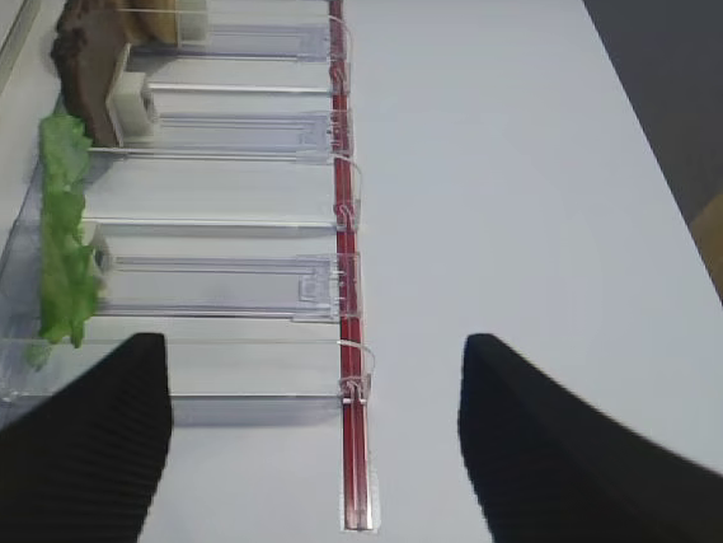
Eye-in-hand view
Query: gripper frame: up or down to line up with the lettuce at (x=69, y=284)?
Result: down
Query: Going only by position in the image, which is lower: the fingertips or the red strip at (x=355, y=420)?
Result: the red strip at (x=355, y=420)
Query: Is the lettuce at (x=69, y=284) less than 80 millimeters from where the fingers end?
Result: no
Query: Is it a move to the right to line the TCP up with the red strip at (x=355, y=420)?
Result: yes
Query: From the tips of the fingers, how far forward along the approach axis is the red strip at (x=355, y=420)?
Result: 13.6 centimeters
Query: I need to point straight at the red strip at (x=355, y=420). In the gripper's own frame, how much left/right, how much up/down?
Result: 1.8 centimeters right, 12.1 centimeters down
